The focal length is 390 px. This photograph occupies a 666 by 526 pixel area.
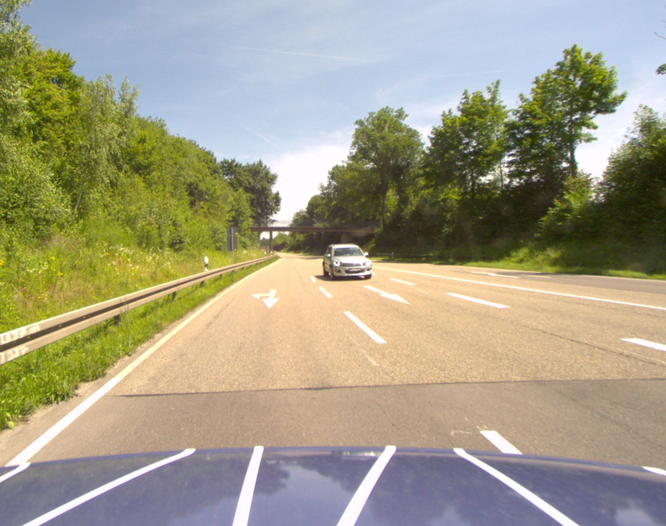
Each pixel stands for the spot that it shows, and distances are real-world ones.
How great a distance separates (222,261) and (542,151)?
26.4 m

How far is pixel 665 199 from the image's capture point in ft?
71.7

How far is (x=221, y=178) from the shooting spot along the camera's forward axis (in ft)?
213

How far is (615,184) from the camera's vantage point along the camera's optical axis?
80.6 feet

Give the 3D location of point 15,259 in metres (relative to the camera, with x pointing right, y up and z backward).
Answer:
(-9.01, 0.09, -9.53)

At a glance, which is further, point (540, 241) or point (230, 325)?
point (540, 241)

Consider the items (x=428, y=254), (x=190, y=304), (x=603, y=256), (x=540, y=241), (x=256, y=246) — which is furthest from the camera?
(x=256, y=246)

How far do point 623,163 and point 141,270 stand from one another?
26233 millimetres

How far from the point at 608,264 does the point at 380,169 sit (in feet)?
114

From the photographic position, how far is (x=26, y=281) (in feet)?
26.6

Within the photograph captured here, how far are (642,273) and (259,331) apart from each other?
2062cm

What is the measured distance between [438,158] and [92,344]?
37.9m

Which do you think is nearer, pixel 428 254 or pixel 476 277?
pixel 476 277

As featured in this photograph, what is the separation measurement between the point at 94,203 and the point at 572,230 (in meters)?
29.1

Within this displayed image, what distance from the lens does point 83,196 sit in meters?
17.9

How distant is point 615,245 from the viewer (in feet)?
82.9

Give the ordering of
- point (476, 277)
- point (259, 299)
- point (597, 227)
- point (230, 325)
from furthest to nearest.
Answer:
1. point (597, 227)
2. point (476, 277)
3. point (259, 299)
4. point (230, 325)

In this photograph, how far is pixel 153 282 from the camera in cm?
1654

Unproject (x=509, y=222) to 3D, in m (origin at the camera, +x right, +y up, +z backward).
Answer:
(13.77, 3.36, -35.05)

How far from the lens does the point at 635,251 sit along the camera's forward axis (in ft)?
75.0

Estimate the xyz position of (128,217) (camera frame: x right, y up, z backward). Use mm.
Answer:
(-12929, 2868, -22465)

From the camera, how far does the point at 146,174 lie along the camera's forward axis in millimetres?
30451

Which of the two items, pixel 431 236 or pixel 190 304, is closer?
pixel 190 304
